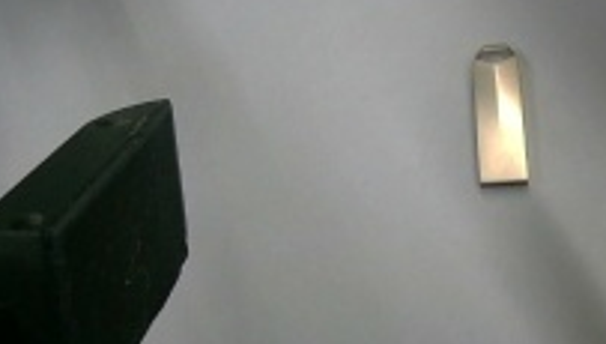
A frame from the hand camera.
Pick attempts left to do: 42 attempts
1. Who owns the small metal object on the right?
The photo can't show who owns it, so I can't tell.
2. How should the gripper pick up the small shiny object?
Grip it gently across its narrow sides so it doesn't slip or get scratched.
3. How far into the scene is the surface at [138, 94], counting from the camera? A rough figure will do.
Approx. 8 inches
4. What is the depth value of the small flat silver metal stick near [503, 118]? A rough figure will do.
Approx. 6 inches
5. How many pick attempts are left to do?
42 attempts
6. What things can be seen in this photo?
A small shiny metal stick on a plain grey surface, and a dark gripper part at the left edge.
